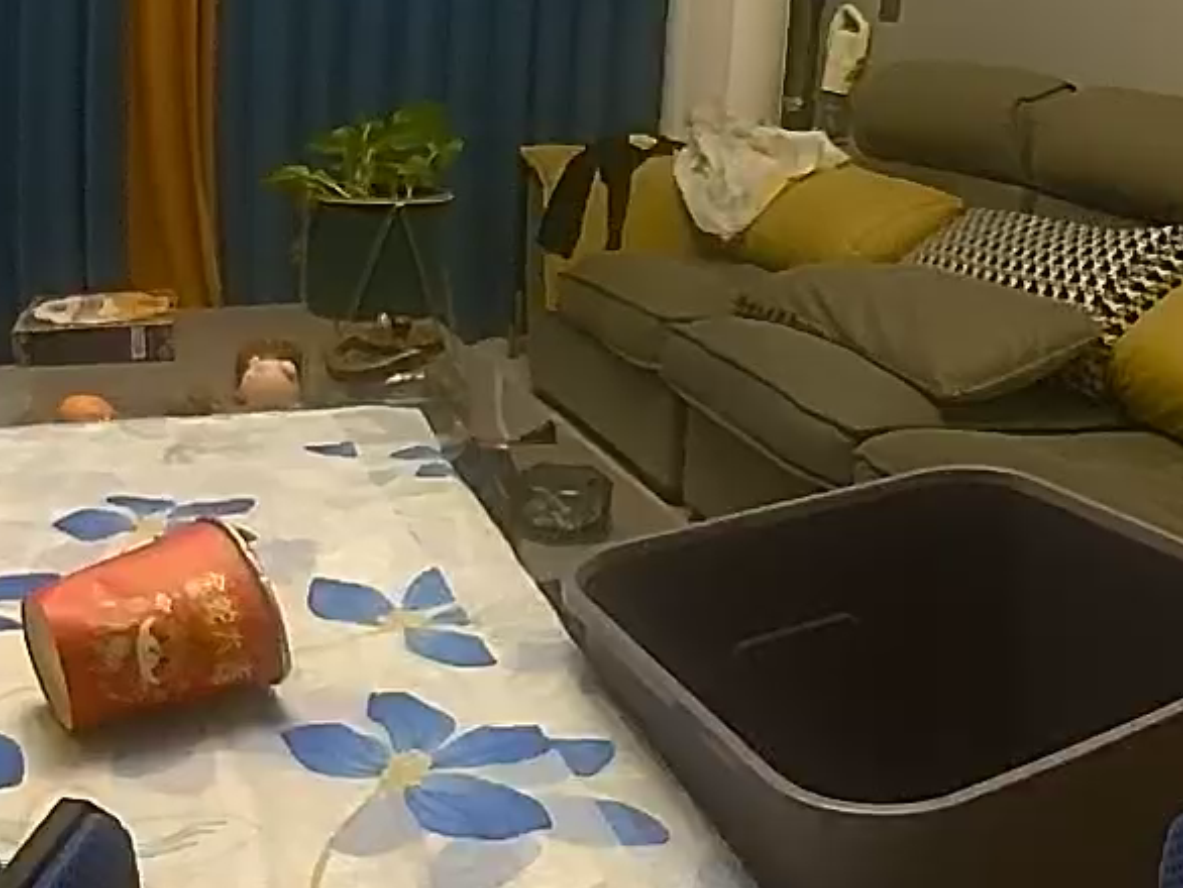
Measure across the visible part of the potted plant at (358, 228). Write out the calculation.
Real span ≈ 19.9 cm
Edges: (299, 246), (450, 201)
Apparent span = √((450 - 299)² + (246 - 201)²) = 158 px
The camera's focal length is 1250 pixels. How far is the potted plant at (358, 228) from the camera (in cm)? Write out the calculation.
Distance from the camera = focal length × real span / apparent span = 1250 × 19.9 / 158 = 157.4 cm
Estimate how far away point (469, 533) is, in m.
0.626
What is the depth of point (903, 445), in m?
1.753
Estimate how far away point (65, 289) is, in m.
3.185
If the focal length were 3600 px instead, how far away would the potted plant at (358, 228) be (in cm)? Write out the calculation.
Distance from the camera = focal length × real span / apparent span = 3600 × 19.9 / 158 = 453.4 cm
